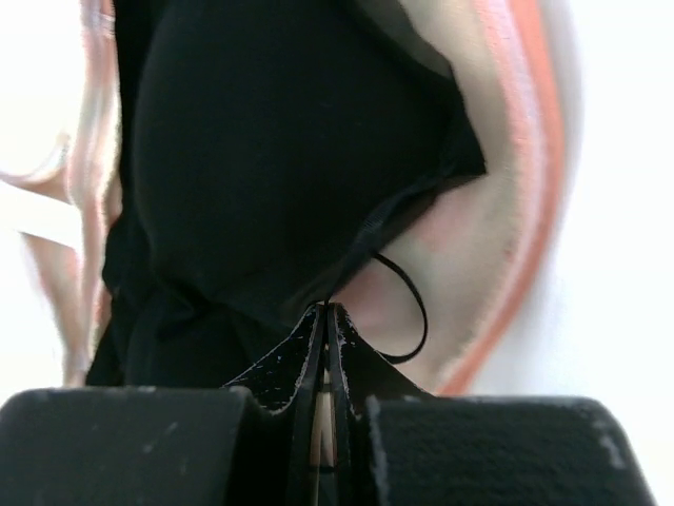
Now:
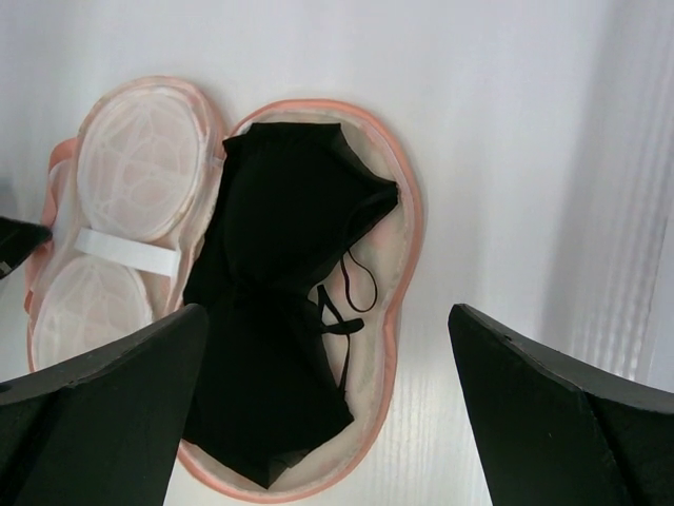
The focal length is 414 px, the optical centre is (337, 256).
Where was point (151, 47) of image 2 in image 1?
out of view
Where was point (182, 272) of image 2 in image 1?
[91, 242]
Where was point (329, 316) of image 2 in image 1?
hidden
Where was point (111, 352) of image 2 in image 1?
on the gripper
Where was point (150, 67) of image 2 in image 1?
out of view
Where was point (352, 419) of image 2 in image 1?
out of view
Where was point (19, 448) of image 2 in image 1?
on the gripper
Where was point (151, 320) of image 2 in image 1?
[54, 322]
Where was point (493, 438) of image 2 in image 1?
on the gripper
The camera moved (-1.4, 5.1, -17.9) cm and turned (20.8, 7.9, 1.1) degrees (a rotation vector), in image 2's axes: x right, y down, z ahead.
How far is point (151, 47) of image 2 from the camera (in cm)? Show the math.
Match in image 1: out of view, so can't triangulate
Depth by eye: about 42.4 cm
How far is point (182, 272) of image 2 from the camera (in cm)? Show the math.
Match in image 1: (91, 242)
Lens distortion: small
With the camera's turn undone = (91, 242) rotated by (-20.8, -7.9, -1.1) degrees = (-12, 411)
Parallax in x = -12 - 182 = -194 px
Pixels from centre = -12 - 337 = -349 px
Depth = (focal length * move right - pixels from centre * move ahead) / parallax = (414 * (-1.4) - (-349) * (-17.9)) / (-194) = (-579.6 - 6247.1) / (-194) = -6826.7 / (-194) = 35.2 cm
